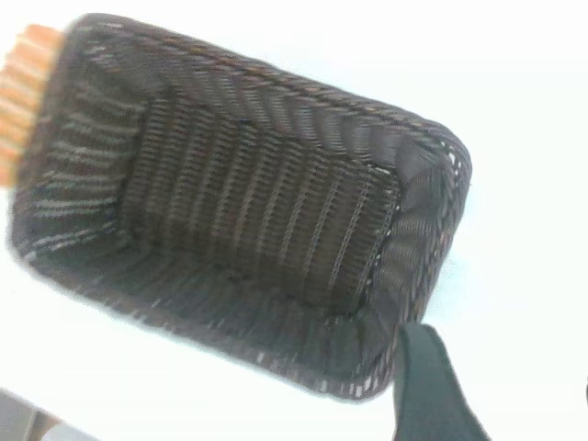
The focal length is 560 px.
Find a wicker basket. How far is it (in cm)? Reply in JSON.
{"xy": [266, 213], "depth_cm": 47.5}
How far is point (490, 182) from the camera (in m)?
0.446
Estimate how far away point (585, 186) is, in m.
0.433
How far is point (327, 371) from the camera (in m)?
0.383
